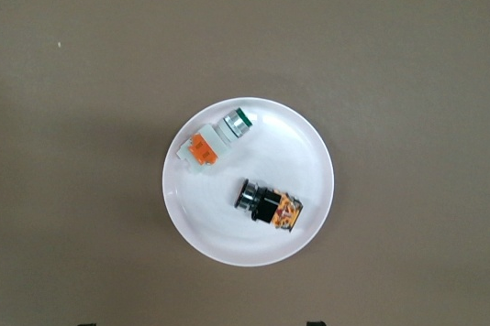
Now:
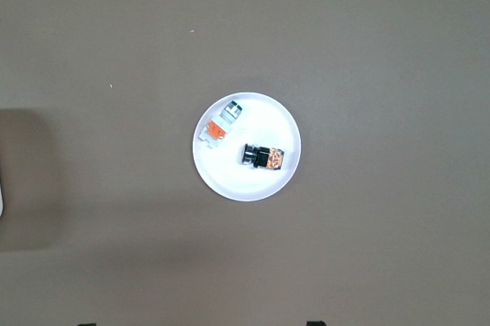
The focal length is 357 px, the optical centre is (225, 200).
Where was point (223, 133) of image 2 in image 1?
[213, 157]
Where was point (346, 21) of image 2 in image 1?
[455, 9]
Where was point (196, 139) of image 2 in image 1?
[172, 157]
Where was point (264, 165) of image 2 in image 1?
[268, 220]
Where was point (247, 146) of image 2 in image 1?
[246, 185]
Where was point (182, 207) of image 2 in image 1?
[136, 250]
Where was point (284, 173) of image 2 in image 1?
[298, 235]
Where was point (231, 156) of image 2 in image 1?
[220, 191]
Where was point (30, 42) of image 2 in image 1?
out of view
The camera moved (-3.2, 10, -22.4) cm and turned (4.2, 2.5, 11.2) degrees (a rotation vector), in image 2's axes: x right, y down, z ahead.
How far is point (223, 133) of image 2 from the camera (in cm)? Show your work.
Same point in image 1: (213, 157)
Lens distortion: small
With the camera's turn undone = (213, 157) rotated by (-4.2, -2.5, -11.2) degrees = (192, 188)
Disparity in y = 188 − 133 = 55 px
Pixels from centre = 188 − 200 = -12 px
Depth = (focal length × move down − pixels from centre × move ahead) / disparity = (357 × 10 − (-12) × (-22.4)) / 55 = (3570 − 268.8) / 55 = 3301.2 / 55 = 60.0 cm
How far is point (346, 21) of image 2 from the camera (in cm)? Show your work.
Same point in image 1: (455, 9)
Lens distortion: small
With the camera's turn undone = (455, 9) rotated by (-4.2, -2.5, -11.2) degrees = (389, 9)
Disparity in x = 389 − 346 = 43 px
Pixels from centre = 389 − 225 = 164 px
Depth = (focal length × move right − pixels from centre × move ahead) / disparity = (357 × (-3.2) − 164 × (-22.4)) / 43 = (-1142.4 − (-3673.6)) / 43 = 2531.2 / 43 = 58.9 cm
